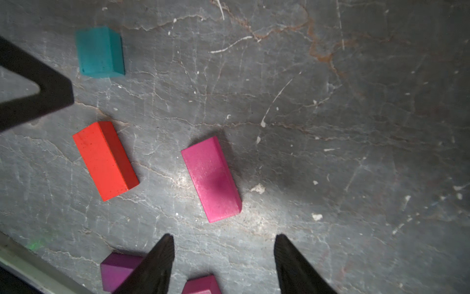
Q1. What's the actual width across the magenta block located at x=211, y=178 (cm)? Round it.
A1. Around 3 cm, I'd say.

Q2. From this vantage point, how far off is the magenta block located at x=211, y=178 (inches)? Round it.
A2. About 5 in from the camera.

